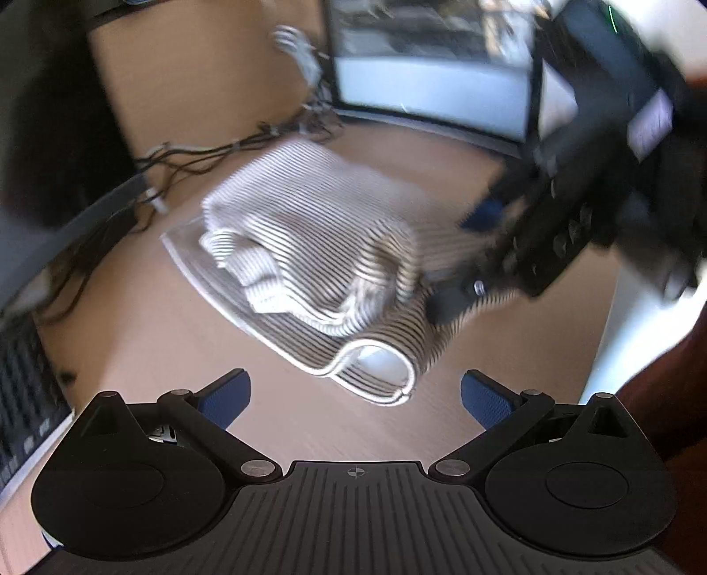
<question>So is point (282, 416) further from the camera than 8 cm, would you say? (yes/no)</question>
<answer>Yes</answer>
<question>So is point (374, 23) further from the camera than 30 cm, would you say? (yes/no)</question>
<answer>Yes</answer>
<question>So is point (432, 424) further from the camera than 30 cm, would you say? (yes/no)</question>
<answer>No</answer>
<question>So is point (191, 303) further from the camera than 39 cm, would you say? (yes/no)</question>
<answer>No</answer>
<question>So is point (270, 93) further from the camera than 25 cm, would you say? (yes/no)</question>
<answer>Yes</answer>
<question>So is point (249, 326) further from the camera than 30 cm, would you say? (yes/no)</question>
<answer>No</answer>
